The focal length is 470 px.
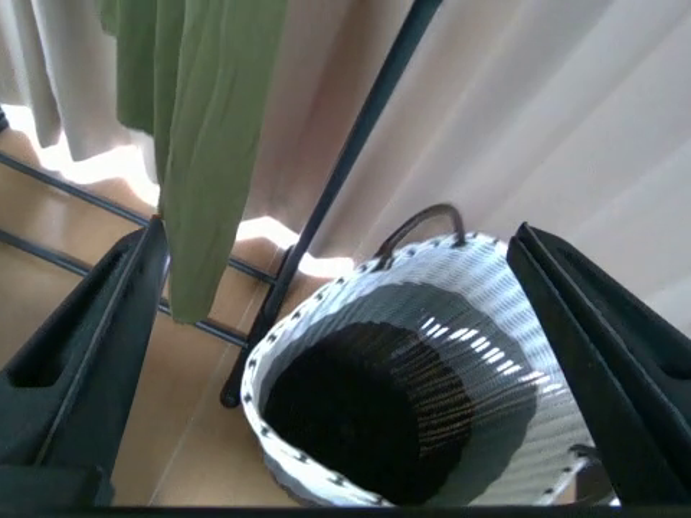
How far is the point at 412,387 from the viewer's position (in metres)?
0.944

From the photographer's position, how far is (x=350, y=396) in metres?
0.907

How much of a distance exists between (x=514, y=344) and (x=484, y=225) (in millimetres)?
211

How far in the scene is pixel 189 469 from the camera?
76.7cm

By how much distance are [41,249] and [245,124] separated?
73.7 cm

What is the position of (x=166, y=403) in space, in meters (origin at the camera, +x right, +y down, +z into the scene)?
(-0.315, 0.255, 0.802)

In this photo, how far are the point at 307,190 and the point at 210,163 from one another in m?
0.586

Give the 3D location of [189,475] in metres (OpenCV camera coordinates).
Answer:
(-0.261, 0.363, 0.764)

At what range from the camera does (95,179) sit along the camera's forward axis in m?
0.948

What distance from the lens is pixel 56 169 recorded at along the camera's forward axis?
0.938 meters

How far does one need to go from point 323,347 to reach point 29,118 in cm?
77.8

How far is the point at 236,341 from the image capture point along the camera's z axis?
0.871m

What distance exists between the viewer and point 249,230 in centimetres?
101.2

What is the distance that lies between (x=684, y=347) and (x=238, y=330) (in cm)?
85.5

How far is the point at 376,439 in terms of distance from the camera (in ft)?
2.921

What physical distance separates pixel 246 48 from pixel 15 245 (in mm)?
809

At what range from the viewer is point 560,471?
570 mm

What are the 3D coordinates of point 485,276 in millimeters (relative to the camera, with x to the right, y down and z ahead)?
(213, 28, 735)
